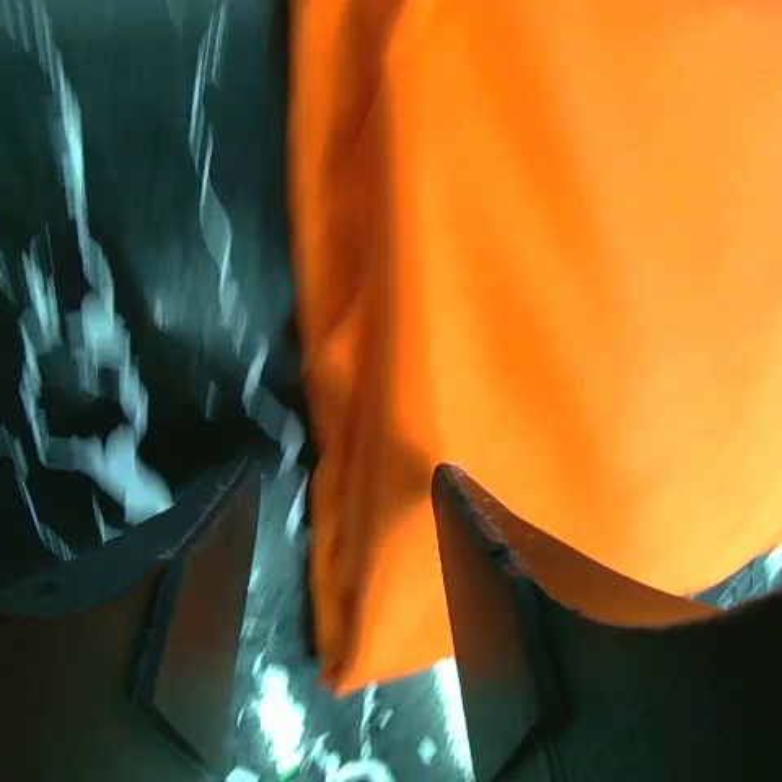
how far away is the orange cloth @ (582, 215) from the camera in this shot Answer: 166 mm.
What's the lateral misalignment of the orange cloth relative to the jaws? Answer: 62 mm right.
